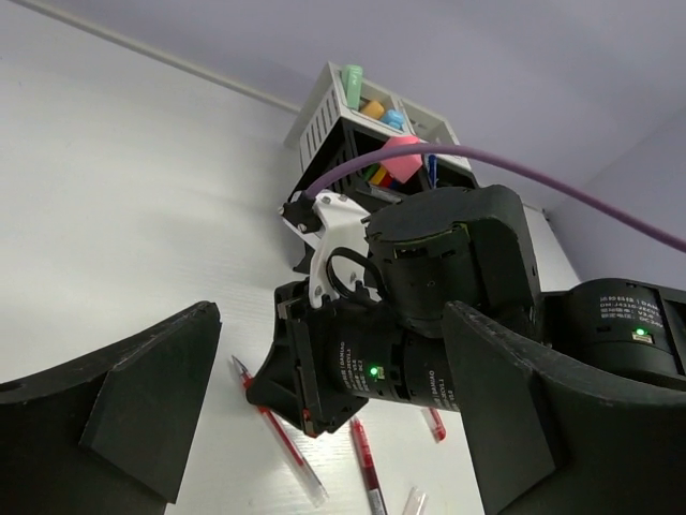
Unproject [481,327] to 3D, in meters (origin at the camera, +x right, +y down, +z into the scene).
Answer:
(0.037, 0.017, 0.113)

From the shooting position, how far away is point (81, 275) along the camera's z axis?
328 millimetres

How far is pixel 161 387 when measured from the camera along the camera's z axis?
0.344 feet

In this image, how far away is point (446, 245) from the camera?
0.574ft

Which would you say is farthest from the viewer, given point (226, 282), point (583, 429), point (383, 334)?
point (226, 282)

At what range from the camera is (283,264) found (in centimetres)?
44.3

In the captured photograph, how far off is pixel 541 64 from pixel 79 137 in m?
0.66

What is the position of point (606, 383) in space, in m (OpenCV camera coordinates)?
(0.046, 0.021, 0.073)

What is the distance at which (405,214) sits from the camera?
19.9 cm

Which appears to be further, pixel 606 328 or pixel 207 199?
pixel 207 199

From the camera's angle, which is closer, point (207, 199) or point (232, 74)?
point (207, 199)

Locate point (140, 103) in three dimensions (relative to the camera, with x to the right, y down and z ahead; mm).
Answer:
(-233, -182, 473)

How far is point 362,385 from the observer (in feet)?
0.81

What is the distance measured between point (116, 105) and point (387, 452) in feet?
1.48

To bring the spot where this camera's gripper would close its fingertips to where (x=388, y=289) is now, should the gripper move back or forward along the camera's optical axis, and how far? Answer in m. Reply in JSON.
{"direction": "forward", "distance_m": 0.051}

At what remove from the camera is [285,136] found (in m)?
0.58

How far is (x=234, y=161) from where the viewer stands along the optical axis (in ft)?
1.63

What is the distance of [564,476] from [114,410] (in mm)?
85

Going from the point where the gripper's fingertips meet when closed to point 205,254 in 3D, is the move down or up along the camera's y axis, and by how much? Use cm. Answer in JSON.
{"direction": "up", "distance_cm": 2.4}

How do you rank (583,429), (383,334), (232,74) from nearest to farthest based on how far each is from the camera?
1. (583,429)
2. (383,334)
3. (232,74)

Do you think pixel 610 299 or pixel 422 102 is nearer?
pixel 610 299

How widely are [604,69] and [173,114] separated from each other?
67.5cm

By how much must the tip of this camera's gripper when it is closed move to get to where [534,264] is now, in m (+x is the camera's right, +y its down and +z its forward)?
(0.092, -0.016, 0.042)

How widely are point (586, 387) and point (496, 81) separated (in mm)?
714

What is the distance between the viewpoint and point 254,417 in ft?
1.10

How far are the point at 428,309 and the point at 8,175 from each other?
0.36m

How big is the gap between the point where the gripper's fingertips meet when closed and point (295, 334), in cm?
10.9
